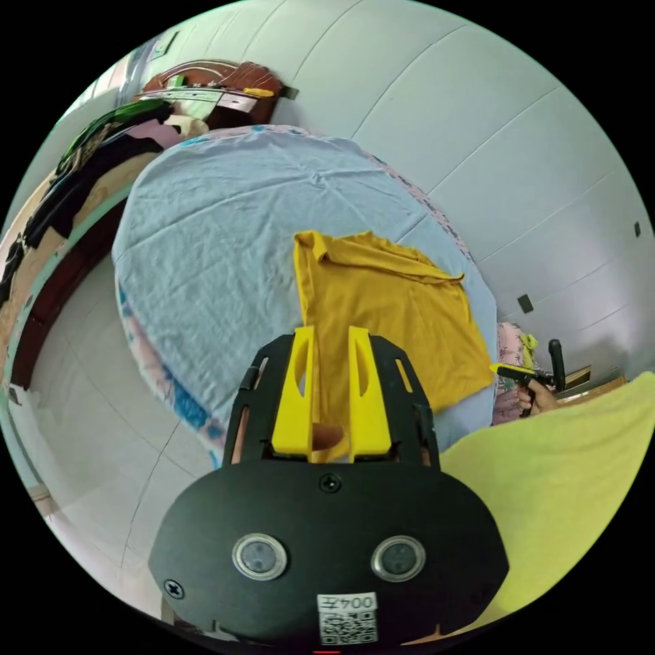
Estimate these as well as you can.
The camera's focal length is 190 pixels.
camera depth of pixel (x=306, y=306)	277 millimetres
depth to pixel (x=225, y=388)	209 millimetres
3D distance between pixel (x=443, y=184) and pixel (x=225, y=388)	1390 millimetres
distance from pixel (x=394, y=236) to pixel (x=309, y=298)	383 millimetres
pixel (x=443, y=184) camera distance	819 millimetres
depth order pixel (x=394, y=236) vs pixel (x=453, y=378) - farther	pixel (x=394, y=236)
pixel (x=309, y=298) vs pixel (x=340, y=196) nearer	pixel (x=309, y=298)
